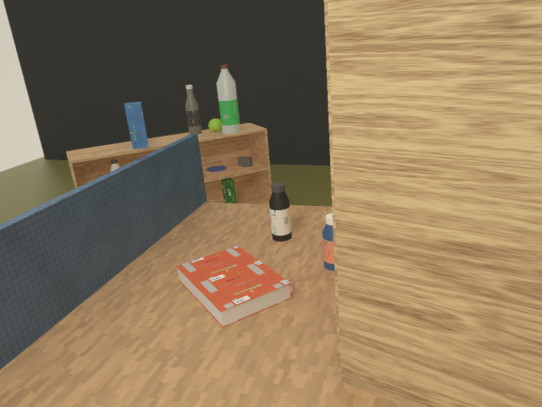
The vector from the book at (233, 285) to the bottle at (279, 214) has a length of 24.5 cm.
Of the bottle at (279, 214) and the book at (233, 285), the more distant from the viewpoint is the bottle.
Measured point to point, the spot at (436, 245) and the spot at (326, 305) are 34.6 cm apart.
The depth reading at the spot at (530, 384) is 44.0 cm.
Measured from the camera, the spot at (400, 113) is 43.0 cm away.
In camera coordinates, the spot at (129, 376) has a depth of 64.6 cm.
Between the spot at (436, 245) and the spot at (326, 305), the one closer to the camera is the spot at (436, 245).
